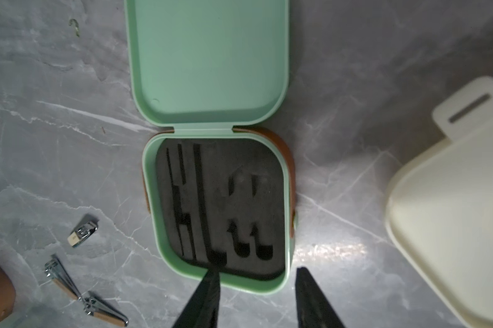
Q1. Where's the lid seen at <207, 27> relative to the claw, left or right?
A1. Left, judging by the image.

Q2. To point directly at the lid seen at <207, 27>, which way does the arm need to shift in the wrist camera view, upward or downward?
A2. Go up.

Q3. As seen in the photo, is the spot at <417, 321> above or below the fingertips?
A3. In the photo, the spot at <417, 321> is below the fingertips.

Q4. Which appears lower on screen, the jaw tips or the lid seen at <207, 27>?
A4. The jaw tips are lower in the camera image.

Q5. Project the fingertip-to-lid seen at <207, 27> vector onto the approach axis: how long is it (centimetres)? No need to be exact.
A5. Roughly 9 centimetres ahead of the tips.

